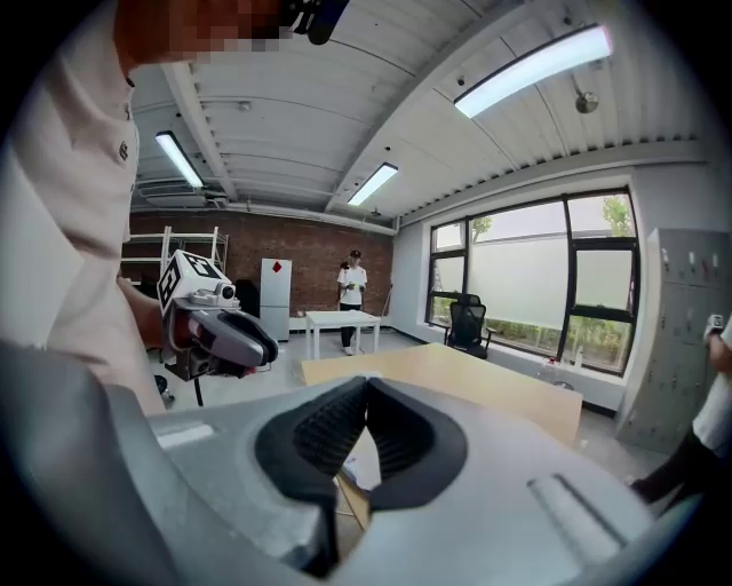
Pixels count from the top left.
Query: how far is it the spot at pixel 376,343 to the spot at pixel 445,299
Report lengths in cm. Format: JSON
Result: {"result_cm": 222.8}
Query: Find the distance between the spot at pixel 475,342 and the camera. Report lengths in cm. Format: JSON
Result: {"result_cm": 228.9}
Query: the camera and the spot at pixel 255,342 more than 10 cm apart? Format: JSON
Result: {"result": true}
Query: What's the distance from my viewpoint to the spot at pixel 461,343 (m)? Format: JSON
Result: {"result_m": 2.323}
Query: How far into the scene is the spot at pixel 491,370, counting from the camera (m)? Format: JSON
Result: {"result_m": 0.801}
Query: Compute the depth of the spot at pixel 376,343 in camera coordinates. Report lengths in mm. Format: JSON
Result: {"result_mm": 2217}
